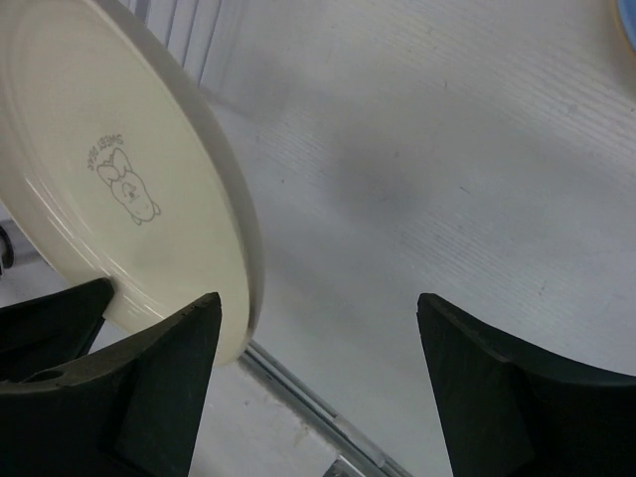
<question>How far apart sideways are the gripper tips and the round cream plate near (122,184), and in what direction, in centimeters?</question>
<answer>Left 9.9 cm.</answer>
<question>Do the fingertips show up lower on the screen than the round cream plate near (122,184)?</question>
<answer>Yes.</answer>
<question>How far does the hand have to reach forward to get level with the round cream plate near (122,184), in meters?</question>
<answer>0.073 m.</answer>
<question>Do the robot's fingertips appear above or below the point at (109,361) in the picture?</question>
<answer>Above.</answer>
